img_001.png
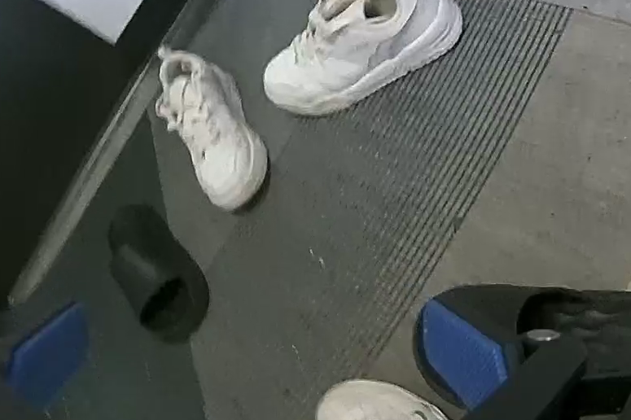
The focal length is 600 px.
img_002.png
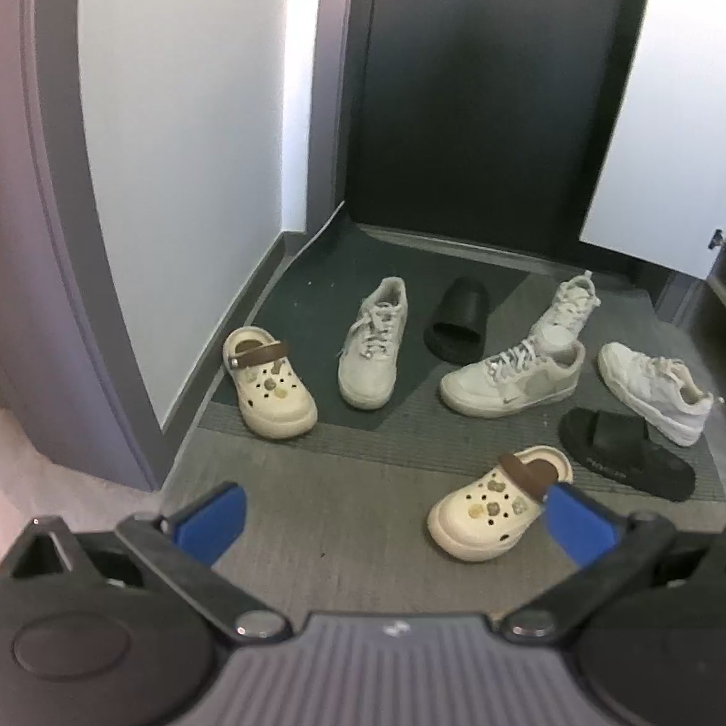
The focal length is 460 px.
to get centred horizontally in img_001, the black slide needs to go right.
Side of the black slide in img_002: right.
